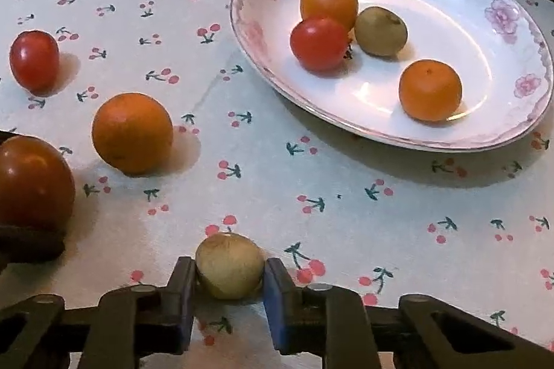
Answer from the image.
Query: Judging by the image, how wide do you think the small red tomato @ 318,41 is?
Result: roughly 29 millimeters
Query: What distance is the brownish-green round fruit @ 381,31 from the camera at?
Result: Roughly 221 millimeters from the viewpoint.
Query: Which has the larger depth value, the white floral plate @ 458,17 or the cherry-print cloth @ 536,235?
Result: I think the white floral plate.
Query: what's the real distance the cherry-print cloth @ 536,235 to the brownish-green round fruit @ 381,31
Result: I'd say 130 millimeters.
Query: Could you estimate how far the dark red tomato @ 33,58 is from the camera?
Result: Looks like 221 millimeters.
